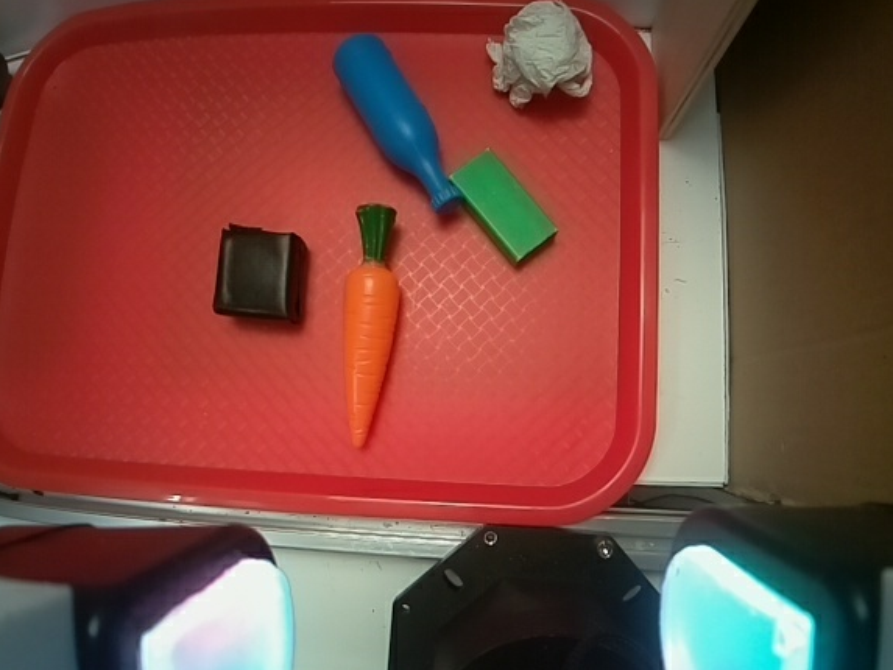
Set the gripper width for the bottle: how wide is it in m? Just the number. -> 0.033
